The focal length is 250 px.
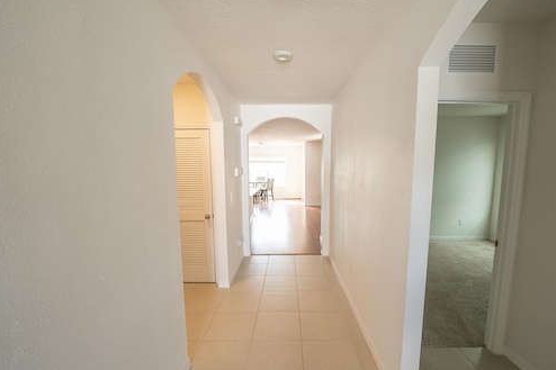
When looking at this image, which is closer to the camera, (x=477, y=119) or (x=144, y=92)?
(x=144, y=92)

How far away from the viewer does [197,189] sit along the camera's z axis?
10.2 feet

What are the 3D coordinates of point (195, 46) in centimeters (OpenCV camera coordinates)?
(-65, -109, 204)

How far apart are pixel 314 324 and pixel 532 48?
9.19 ft

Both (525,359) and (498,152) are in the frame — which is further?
(498,152)

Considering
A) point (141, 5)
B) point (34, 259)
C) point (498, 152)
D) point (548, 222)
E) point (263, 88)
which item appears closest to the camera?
point (34, 259)

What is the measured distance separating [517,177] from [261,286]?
278cm

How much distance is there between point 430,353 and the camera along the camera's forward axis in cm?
192

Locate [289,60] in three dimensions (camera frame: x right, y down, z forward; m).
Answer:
(0.11, -1.12, 2.31)

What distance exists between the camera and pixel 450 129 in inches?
197

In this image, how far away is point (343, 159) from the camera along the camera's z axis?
121 inches

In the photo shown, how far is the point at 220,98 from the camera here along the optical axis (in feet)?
9.06

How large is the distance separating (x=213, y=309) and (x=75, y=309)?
198 cm

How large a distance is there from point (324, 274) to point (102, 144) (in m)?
3.14

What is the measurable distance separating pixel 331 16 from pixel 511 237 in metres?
2.10

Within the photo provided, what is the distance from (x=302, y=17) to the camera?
1656 millimetres

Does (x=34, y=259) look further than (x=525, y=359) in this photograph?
No

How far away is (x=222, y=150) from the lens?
2.96 meters

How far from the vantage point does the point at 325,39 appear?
193 centimetres

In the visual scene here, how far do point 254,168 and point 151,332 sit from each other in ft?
34.8

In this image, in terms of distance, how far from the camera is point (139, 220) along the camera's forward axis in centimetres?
128

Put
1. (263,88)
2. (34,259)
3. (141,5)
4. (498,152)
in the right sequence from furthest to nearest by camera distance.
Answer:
(498,152) → (263,88) → (141,5) → (34,259)

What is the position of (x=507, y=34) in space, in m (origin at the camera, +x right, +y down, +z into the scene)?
(1.62, -1.05, 1.75)
